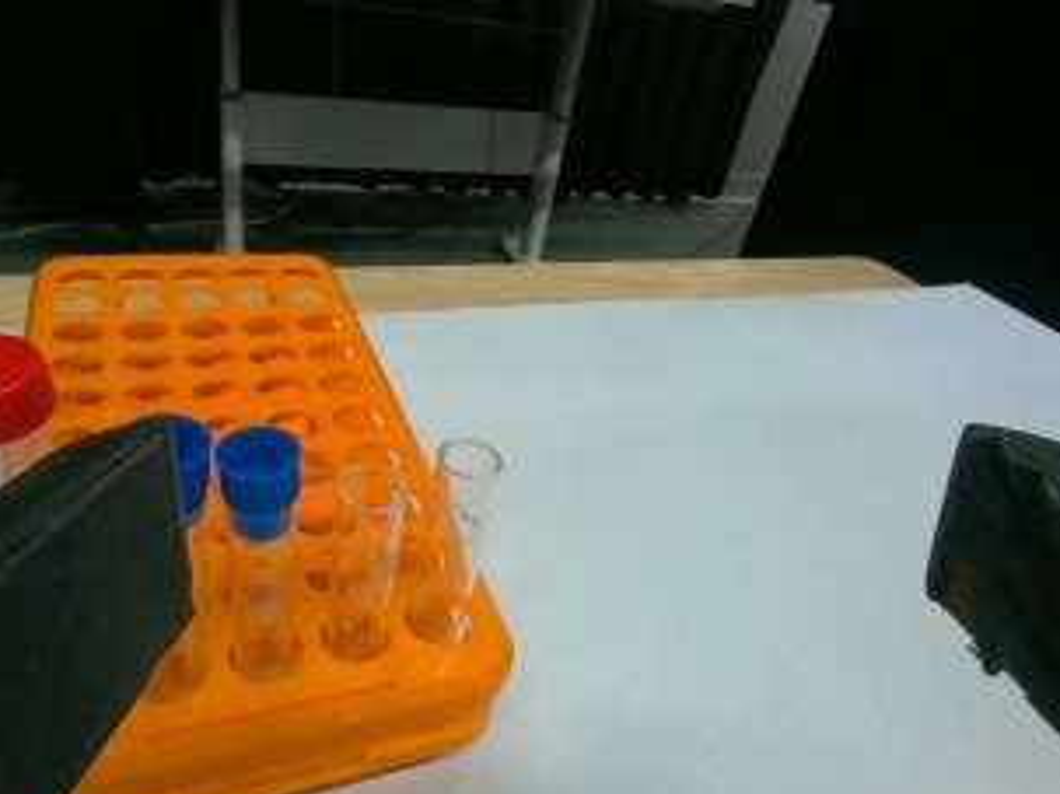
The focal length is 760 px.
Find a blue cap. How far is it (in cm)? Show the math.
Pixel: (257, 452)
Edges: (258, 428), (258, 540)
Apparent size = 540 − 428 = 112 px
True size ≈ 2.2 cm
Depth = focal length × true size ÷ apparent size = 760 × 2.2 ÷ 112 = 14.9 cm
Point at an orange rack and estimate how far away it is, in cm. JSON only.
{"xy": [222, 341], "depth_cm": 29.4}
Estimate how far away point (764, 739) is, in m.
0.246
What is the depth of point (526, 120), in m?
1.832
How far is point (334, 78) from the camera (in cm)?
182.3
